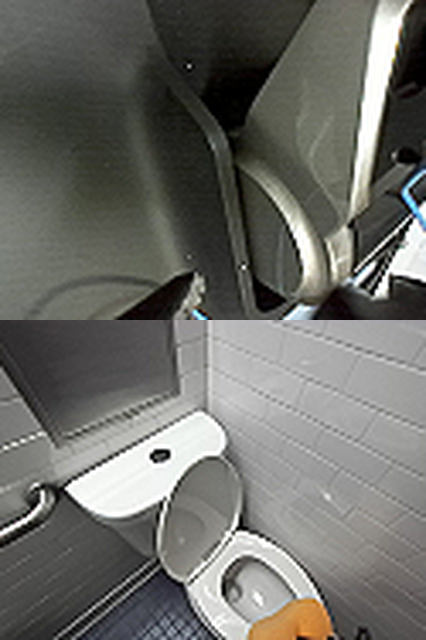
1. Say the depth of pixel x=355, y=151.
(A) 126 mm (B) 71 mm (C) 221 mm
A
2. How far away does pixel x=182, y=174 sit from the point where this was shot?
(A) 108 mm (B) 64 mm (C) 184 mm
C
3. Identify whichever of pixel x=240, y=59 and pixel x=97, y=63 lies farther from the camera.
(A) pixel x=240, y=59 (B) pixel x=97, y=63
A
